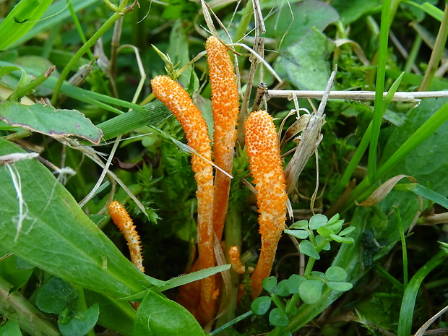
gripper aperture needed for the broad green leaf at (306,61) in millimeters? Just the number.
11
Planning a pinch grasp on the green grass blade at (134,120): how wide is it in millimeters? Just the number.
3
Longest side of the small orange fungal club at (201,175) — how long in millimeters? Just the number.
37
